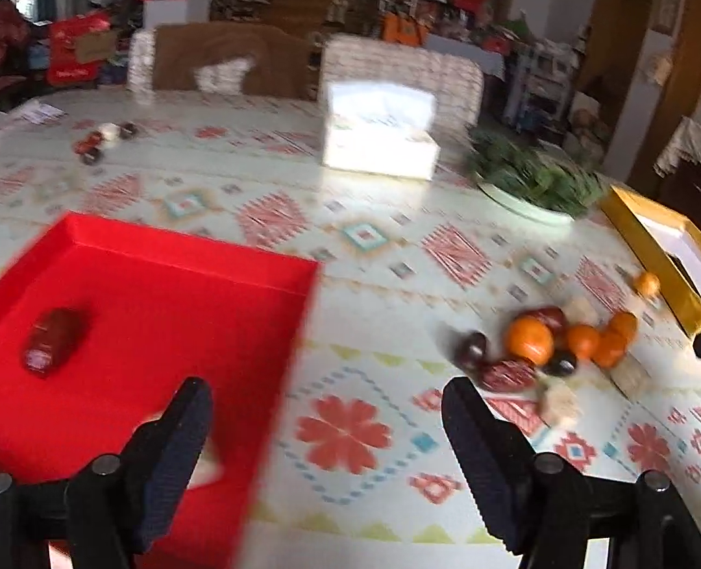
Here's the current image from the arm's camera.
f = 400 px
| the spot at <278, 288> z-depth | 30 centimeters |
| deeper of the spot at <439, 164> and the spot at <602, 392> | the spot at <439, 164> |
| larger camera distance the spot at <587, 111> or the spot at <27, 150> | the spot at <587, 111> |
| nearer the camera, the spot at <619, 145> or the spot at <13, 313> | the spot at <13, 313> |
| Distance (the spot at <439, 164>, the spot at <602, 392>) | 40 centimeters |
